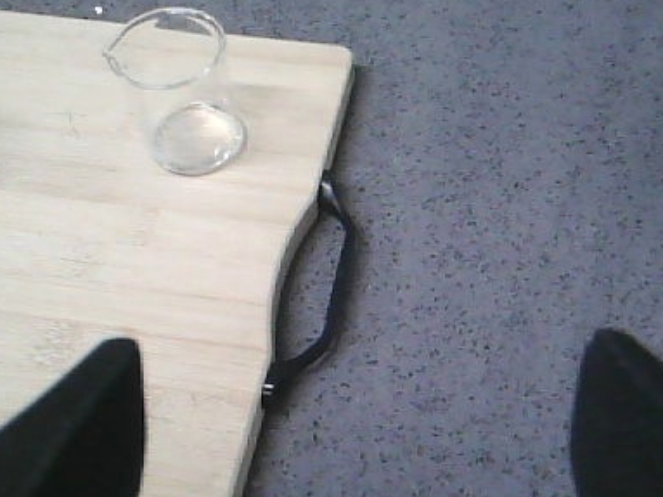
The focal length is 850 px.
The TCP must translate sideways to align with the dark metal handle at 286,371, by 31 millimeters to the left.
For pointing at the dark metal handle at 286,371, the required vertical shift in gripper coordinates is down.
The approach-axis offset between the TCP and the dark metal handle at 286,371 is 180 millimeters.
